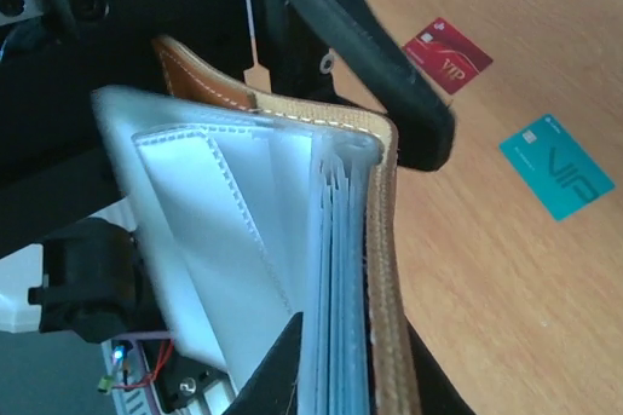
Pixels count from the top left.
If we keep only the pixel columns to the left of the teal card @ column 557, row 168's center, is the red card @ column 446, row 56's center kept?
Yes

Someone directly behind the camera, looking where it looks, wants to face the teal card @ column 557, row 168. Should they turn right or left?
Right

